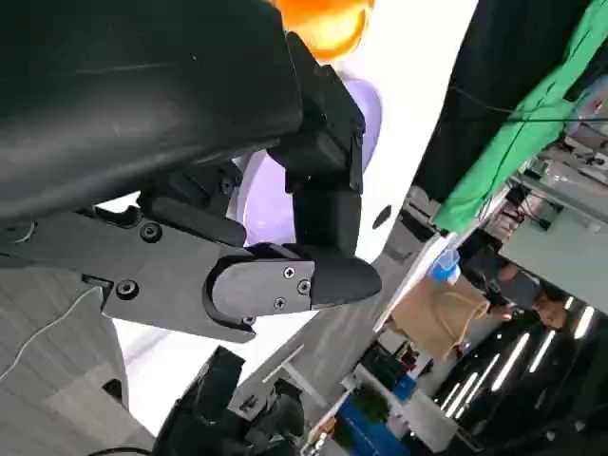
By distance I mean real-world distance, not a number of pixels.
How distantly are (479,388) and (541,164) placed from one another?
4.49m

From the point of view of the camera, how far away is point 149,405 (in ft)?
1.49

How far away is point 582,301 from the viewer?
1042mm

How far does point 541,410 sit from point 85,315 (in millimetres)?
4915

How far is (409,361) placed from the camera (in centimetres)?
574.3

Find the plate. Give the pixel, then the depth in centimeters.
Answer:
[264, 204], 37.0 centimeters

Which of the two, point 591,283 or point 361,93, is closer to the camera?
point 361,93

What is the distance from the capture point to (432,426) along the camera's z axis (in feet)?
17.29

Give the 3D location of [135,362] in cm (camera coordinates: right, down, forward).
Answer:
(-17.3, 13.3, 37.0)

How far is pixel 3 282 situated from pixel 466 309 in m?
1.39

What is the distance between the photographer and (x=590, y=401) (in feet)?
11.86

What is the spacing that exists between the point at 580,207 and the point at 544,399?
4101 millimetres

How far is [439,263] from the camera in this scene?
49.31 inches

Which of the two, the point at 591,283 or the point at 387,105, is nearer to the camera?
the point at 387,105

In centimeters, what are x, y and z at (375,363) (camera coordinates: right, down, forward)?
(103.0, 208.0, 577.6)

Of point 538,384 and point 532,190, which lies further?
point 538,384

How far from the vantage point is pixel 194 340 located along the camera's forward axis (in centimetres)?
43.8

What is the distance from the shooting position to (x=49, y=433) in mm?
1492
